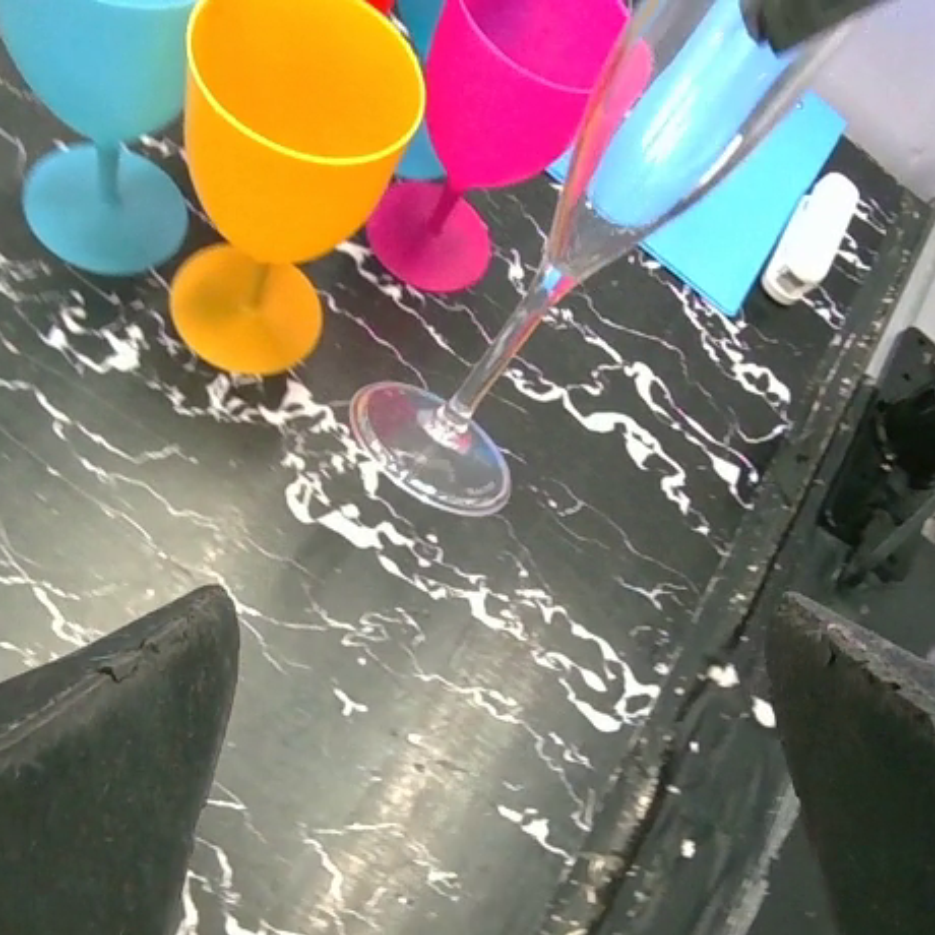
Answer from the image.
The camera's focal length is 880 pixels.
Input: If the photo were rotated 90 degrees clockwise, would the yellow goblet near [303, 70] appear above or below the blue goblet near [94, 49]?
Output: Below.
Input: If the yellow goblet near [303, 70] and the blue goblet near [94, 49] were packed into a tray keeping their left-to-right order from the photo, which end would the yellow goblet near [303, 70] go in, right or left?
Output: Right.
